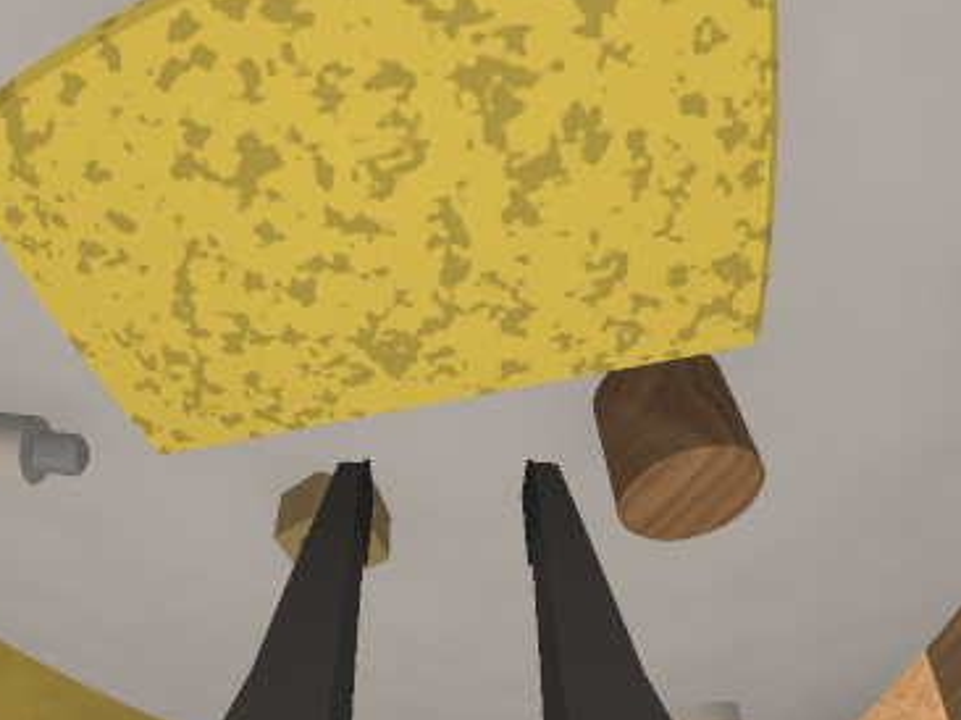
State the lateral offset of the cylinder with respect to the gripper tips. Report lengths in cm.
right: 3.9
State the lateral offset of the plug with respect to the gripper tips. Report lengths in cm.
left: 10.3
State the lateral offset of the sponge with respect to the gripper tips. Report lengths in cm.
left: 0.3
